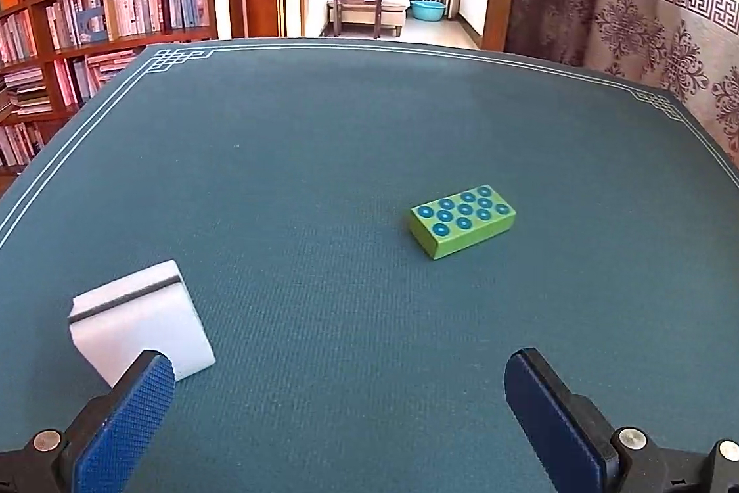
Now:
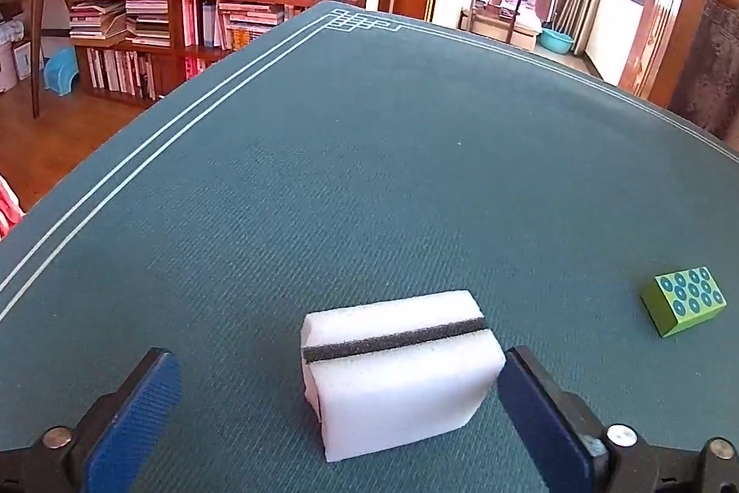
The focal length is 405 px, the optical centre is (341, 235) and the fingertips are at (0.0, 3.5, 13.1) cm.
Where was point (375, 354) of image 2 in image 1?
[103, 312]
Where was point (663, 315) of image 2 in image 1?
[426, 240]
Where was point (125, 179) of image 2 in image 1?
out of view
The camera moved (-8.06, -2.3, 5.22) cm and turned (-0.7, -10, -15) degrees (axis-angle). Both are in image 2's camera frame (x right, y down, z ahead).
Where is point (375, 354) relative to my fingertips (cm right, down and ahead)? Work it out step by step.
In image 1: (103, 312)
Lens distortion: too large to triangulate
Estimated depth ≈ 9.9 cm
Right of the camera = (x − centre x) × depth ÷ focal length = (375 − 341) × 9.9 ÷ 405 = 0.8 cm
Down from the camera = (y − centre y) × depth ÷ focal length = (354 − 235) × 9.9 ÷ 405 = 2.9 cm
From the fingertips = (right, down, depth) − fingertips = (0.8, 2.9, 9.9) − (0.0, 3.5, 13.1) = (0.8, -0.6, -3.2) cm
Between the fingers? maybe
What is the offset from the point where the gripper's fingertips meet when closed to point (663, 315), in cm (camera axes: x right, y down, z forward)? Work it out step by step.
In image 1: (426, 240)
Lens distortion: too large to triangulate
Estimated depth ≈ 15.4 cm
Right of the camera ≈ 16.2 cm
Down from the camera ≈ 4.0 cm
From the fingertips = (right, down, depth) − fingertips = (16.2, 4.0, 15.4) − (0.0, 3.5, 13.1) = (16.2, 0.5, 2.3) cm
Between the fingers? no
